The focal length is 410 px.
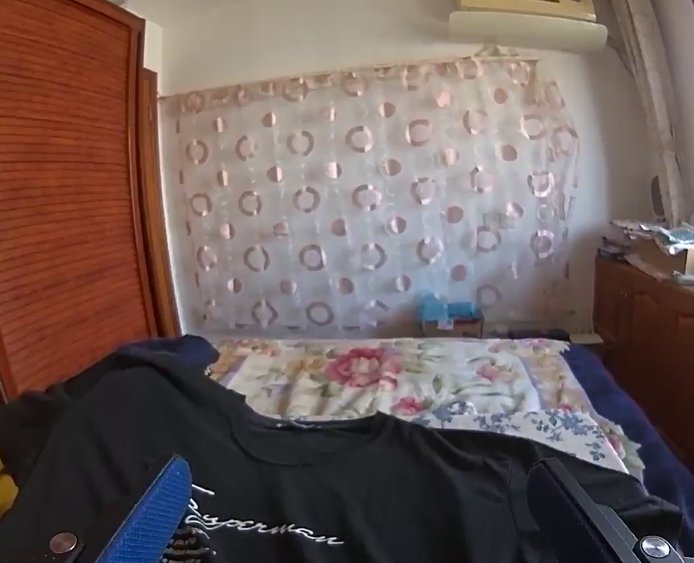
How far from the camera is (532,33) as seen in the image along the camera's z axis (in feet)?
5.67

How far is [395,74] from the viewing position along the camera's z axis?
199.8 centimetres

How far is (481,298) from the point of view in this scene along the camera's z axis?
83.61 inches

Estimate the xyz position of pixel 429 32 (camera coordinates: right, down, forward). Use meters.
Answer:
(0.437, -1.407, 1.941)

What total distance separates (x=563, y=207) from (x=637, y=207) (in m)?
0.51

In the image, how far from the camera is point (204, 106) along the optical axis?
2.17 metres

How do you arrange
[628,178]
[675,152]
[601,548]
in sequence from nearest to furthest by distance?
[601,548] < [675,152] < [628,178]

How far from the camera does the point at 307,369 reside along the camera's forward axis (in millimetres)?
1351

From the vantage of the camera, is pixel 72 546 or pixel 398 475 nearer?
pixel 72 546

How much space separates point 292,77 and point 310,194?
0.70 meters

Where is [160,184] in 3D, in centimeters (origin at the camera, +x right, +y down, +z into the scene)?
(-113.0, -62.1, 227.2)

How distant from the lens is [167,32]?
2.15 meters

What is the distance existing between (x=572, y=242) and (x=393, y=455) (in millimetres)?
2028

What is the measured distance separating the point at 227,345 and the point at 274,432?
1.14 m

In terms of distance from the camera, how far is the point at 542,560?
0.22 metres

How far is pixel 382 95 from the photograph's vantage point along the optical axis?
2032 mm

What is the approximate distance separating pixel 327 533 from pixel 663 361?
5.449 ft

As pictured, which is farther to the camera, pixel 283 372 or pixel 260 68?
pixel 260 68

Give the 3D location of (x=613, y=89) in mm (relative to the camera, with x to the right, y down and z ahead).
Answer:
(1502, -1182, 1806)

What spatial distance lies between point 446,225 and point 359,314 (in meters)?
0.68

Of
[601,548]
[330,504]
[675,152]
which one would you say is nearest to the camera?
[601,548]

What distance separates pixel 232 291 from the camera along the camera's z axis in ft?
7.68

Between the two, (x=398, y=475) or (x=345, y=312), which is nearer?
(x=398, y=475)
